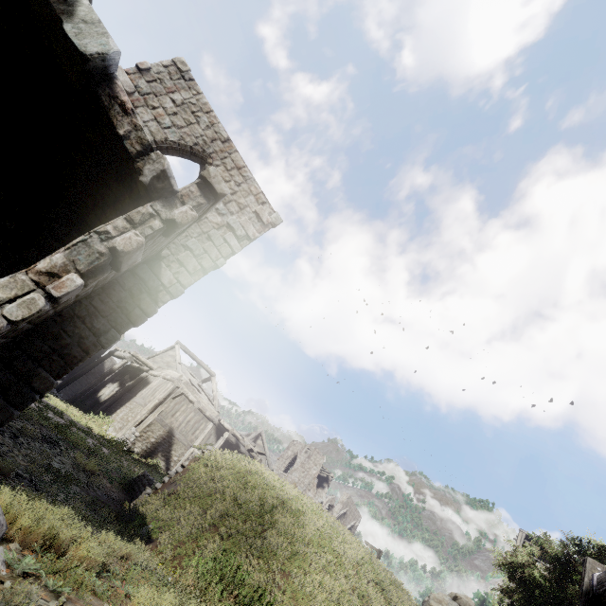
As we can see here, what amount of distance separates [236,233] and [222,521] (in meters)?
8.31

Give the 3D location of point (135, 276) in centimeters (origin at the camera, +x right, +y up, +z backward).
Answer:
(-464, 75, -841)

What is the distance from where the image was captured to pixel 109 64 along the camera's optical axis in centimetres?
364

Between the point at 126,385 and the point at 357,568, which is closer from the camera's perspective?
the point at 357,568

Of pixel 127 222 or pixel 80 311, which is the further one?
pixel 80 311

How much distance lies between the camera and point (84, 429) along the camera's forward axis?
618 inches

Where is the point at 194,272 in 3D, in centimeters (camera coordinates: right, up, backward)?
(-336, 95, -940)

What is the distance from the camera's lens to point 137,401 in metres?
22.1

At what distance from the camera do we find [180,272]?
9.09 metres

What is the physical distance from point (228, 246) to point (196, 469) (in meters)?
8.01

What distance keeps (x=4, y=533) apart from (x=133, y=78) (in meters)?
10.7

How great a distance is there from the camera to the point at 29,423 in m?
11.1

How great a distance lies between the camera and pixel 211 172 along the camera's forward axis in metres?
4.77

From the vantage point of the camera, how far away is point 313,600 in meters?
5.57

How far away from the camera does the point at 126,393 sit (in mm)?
23891

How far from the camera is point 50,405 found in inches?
565

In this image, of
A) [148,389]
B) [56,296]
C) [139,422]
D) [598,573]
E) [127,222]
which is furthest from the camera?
[148,389]

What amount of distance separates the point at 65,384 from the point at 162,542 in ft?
80.6

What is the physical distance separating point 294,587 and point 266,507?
242 centimetres

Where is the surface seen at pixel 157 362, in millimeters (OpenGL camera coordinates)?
(-12862, -5237, -26812)

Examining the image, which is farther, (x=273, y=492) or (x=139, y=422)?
(x=139, y=422)

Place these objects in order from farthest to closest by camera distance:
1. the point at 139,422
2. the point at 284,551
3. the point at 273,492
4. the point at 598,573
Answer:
the point at 139,422 > the point at 273,492 > the point at 284,551 > the point at 598,573

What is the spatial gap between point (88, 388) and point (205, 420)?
29.0ft
